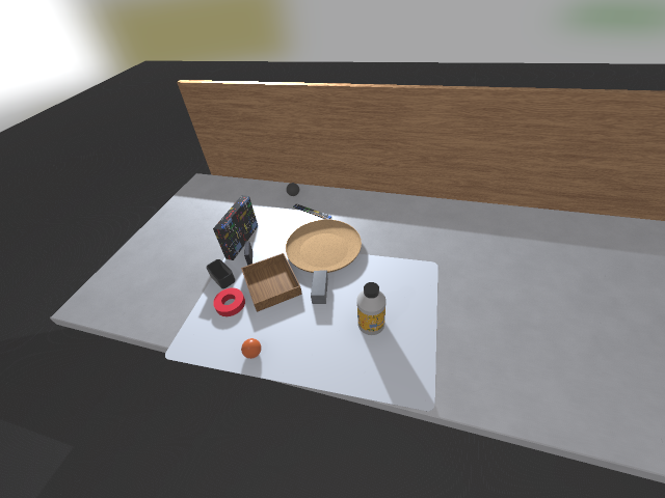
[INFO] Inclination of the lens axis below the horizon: 44 degrees
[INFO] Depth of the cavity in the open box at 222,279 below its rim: 2.9 cm
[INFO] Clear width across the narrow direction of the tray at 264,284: 10.7 cm
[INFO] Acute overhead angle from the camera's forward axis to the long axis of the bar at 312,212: 52 degrees
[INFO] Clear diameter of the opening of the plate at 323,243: 19.5 cm
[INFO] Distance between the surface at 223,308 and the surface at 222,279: 8.0 cm
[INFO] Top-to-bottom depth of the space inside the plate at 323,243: 2.2 cm
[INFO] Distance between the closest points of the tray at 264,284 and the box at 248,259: 2.6 cm
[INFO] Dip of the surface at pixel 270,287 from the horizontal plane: 0 degrees
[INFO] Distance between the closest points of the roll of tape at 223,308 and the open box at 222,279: 2.1 cm
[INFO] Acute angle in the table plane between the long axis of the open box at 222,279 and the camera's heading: 38 degrees
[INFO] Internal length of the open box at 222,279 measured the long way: 6.6 cm
